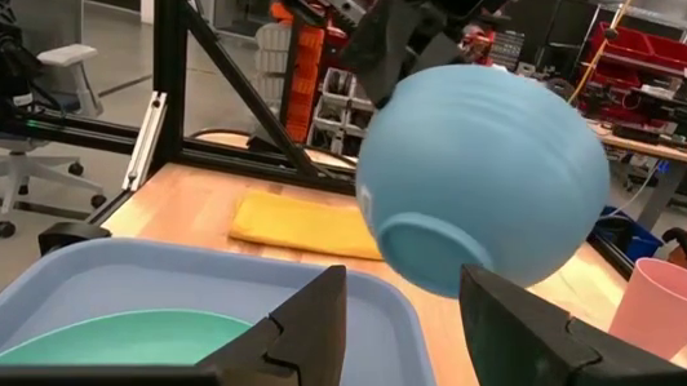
- Going by the picture from the wrist, should the gripper shift up or shift down to point at the pink cup @ column 673, row 302?
- Down.
- How much more forward travel do the fingers need to be level with the pink cup @ column 673, row 302, in inches? Round it. Don't use digits.
- Ten inches.
- left or right of the jaws: the pink cup @ column 673, row 302
- Right.
